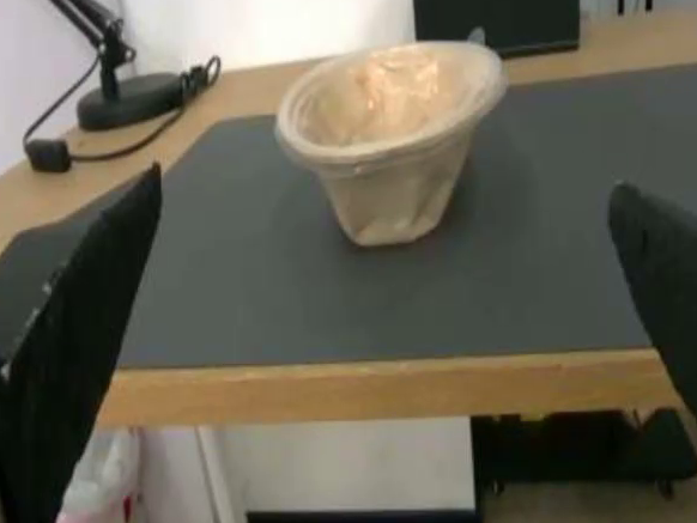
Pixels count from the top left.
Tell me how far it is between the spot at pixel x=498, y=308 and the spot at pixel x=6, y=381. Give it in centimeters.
27
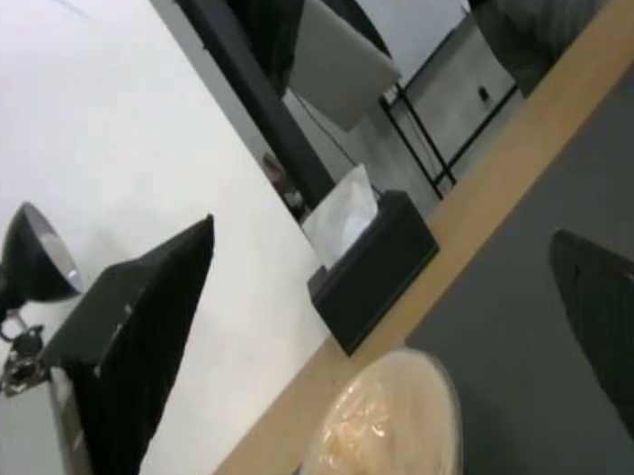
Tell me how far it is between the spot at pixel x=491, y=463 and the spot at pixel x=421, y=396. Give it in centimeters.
7
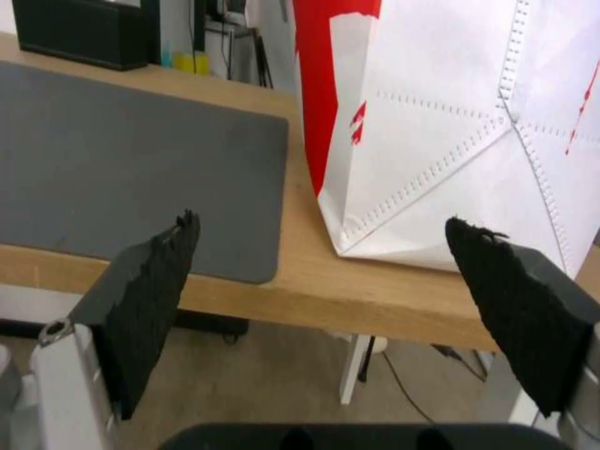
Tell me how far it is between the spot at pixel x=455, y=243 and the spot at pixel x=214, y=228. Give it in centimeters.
18
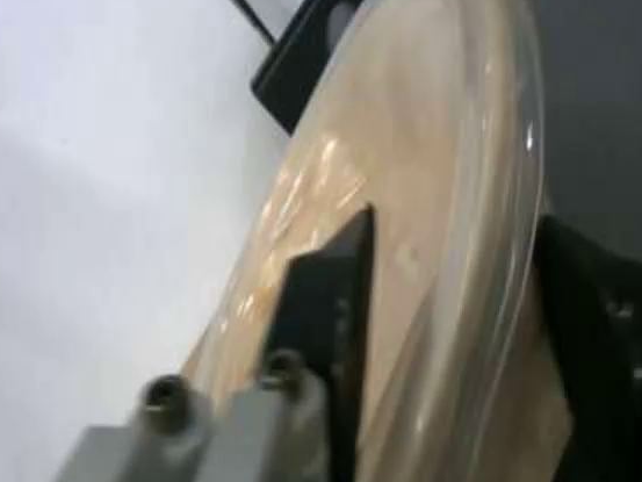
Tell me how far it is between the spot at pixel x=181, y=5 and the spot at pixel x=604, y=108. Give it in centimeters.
50
